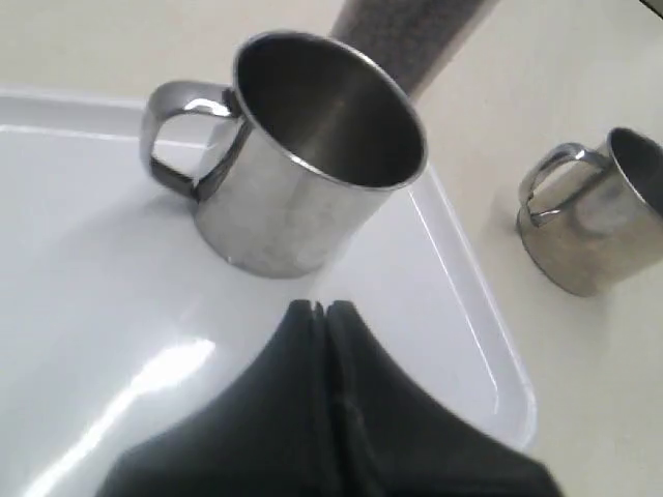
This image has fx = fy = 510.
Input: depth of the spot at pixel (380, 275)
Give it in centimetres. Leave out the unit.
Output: 27.9
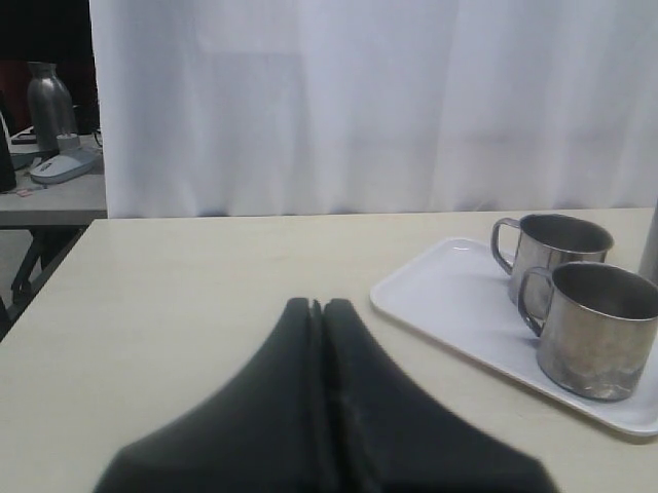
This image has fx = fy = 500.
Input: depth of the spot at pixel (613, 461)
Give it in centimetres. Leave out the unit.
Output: 35.2
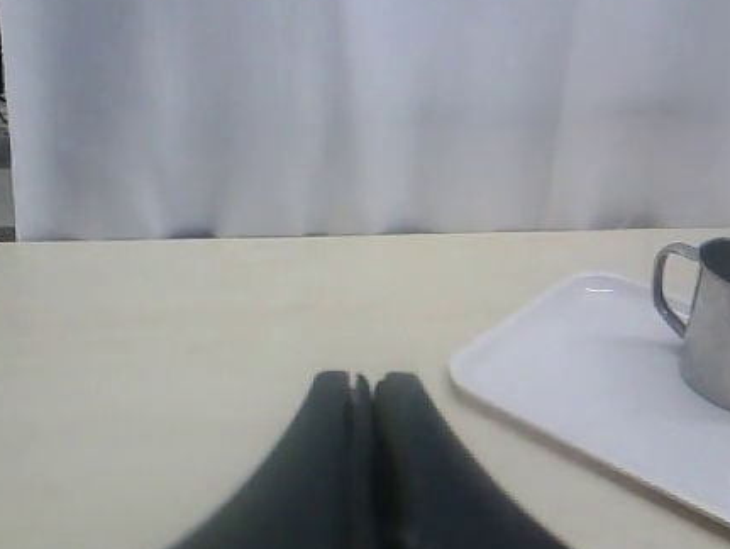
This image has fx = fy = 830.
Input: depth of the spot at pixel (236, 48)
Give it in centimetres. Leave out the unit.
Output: 63.9
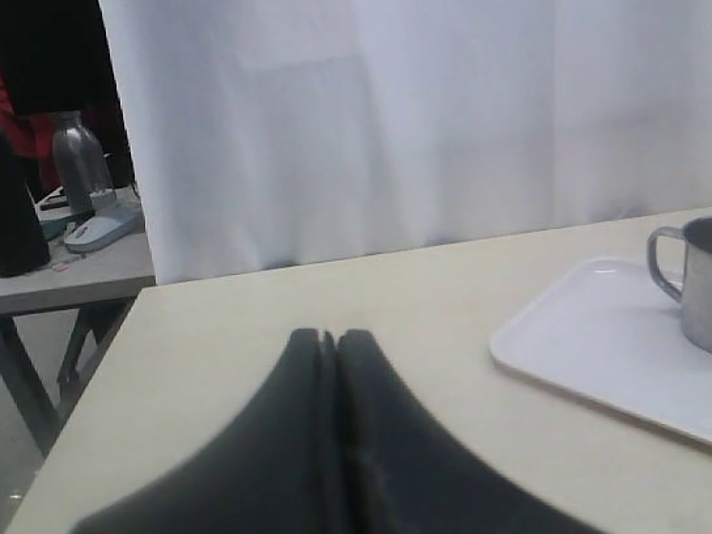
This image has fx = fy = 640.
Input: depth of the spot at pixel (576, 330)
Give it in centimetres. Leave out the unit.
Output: 53.7
